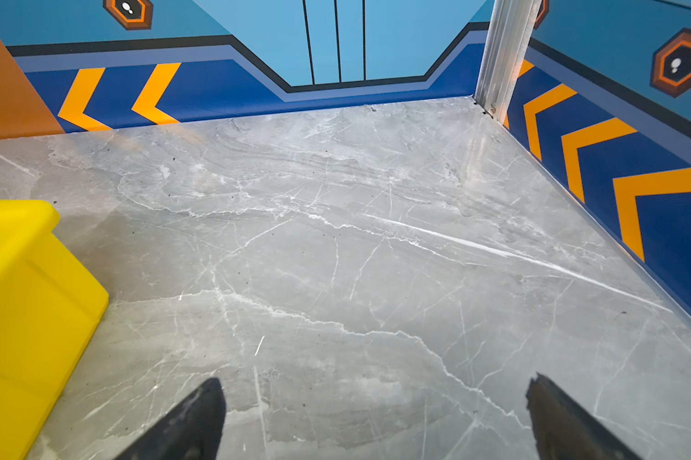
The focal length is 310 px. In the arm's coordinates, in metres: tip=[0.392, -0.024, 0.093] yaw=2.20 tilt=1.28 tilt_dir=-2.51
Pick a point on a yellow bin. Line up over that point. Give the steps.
Yellow bin: pixel (27, 299)
Spot straight below the gripper: (373, 456)
Error right in the image: about -0.165 m
Error up in the image: about 0.048 m
Image right, in the arm's axes = (cos(yaw), sin(yaw)) = (cos(2.20), sin(2.20)) = (-0.589, 0.808)
Image up, in the arm's axes = (-sin(yaw), cos(yaw)) = (-0.808, -0.589)
Move = error right * image right + error up * image up = -0.165 * (-0.589, 0.808) + 0.048 * (-0.808, -0.589) = (0.058, -0.162) m
Goal = tip + move = (0.392, -0.024) + (0.058, -0.162) = (0.450, -0.186) m
Length of the move = sqrt(0.058^2 + (-0.162)^2) = 0.172 m
Already lined up (within 0.02 m)? 0.172 >= 0.02, so no
